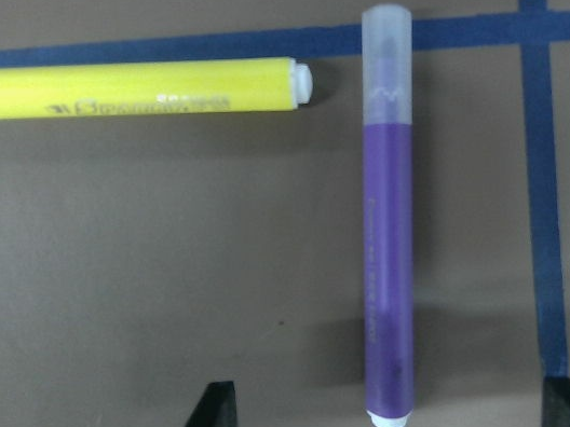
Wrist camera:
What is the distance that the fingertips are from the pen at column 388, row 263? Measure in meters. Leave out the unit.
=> 0.04
